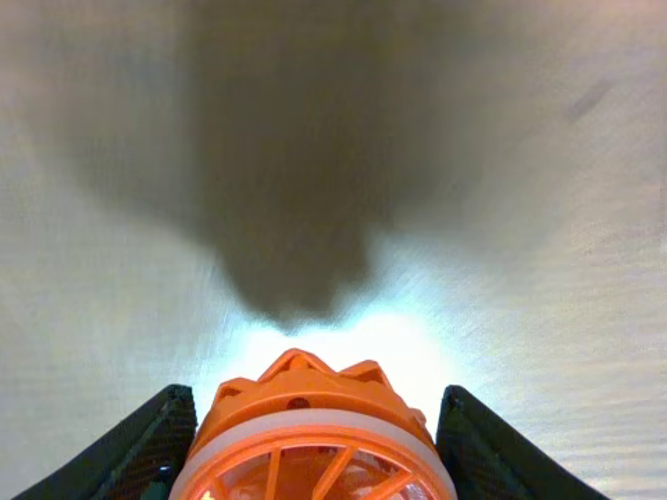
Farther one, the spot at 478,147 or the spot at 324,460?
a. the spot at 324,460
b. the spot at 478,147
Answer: b. the spot at 478,147
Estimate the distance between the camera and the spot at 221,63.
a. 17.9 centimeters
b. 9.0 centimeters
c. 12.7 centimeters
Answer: c. 12.7 centimeters
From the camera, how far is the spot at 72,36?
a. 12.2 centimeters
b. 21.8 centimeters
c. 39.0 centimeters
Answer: a. 12.2 centimeters
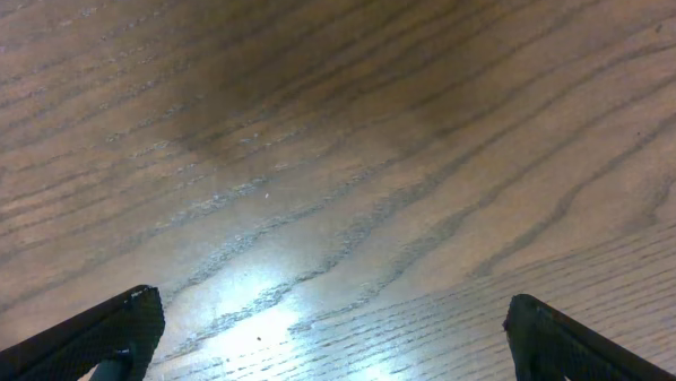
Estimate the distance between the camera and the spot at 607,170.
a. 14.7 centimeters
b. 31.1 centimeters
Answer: a. 14.7 centimeters
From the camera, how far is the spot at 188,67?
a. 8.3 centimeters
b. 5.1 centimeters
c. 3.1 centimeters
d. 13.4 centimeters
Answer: d. 13.4 centimeters
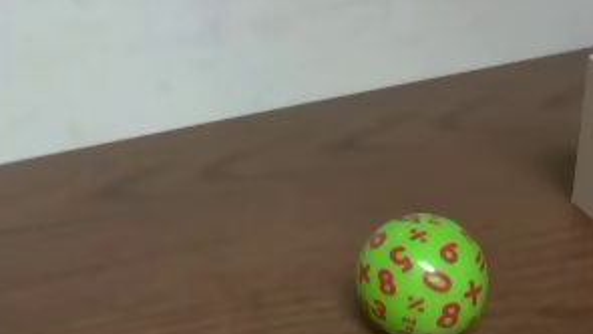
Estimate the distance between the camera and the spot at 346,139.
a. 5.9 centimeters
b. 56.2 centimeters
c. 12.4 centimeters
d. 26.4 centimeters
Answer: b. 56.2 centimeters
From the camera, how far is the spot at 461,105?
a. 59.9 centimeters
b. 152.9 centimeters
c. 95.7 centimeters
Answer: a. 59.9 centimeters
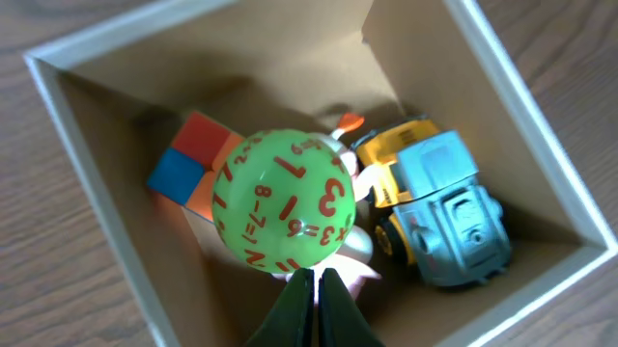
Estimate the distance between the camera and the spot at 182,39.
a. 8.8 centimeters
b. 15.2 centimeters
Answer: b. 15.2 centimeters
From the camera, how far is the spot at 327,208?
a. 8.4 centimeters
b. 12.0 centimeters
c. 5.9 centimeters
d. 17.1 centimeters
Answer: b. 12.0 centimeters
